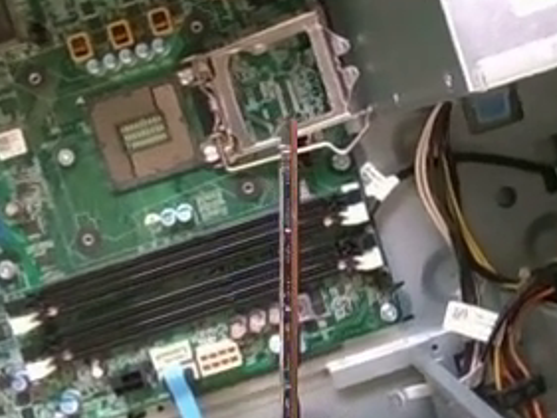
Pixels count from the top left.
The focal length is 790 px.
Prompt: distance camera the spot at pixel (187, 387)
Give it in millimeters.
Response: 333 millimeters

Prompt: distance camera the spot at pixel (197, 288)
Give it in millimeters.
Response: 345 millimeters

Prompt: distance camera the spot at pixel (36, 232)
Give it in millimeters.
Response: 343 millimeters

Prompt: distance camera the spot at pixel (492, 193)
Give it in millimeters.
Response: 370 millimeters

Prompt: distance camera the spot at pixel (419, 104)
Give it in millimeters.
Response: 260 millimeters

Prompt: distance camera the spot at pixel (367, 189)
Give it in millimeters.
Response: 358 millimeters

